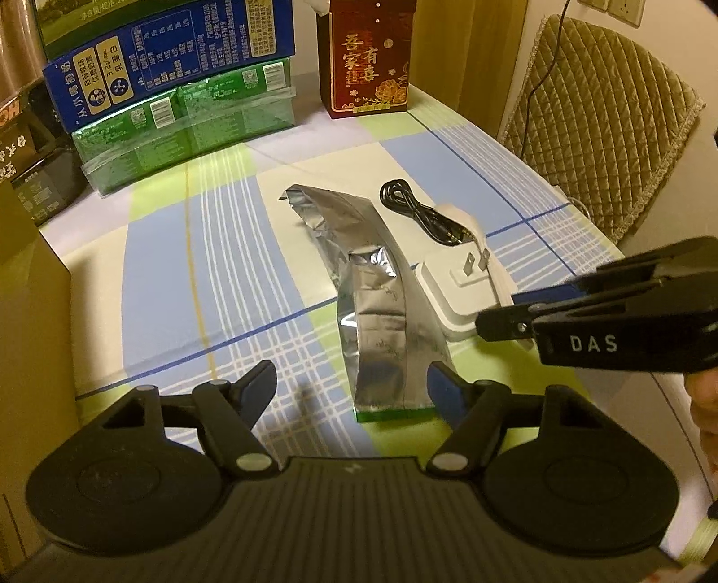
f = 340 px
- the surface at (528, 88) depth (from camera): 61.8 centimeters.
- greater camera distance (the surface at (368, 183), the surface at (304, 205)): The surface at (368, 183).
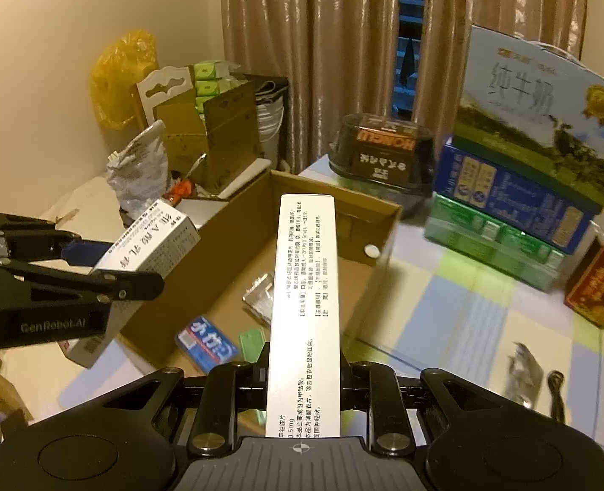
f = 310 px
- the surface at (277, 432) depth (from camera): 7.7 centimeters.
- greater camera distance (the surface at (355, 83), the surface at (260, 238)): The surface at (355, 83).
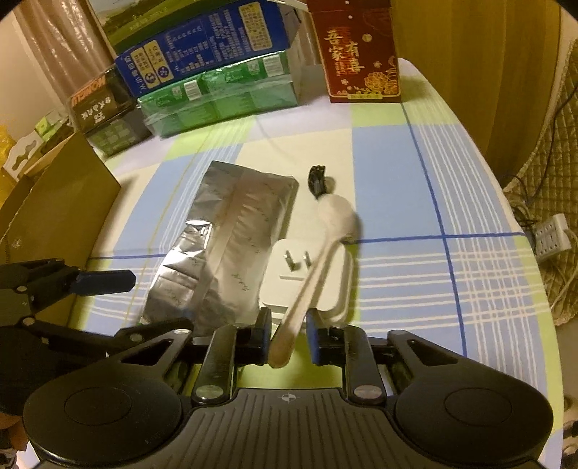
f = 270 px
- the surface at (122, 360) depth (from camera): 6.3 centimeters.
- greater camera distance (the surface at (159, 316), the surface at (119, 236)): The surface at (119, 236).
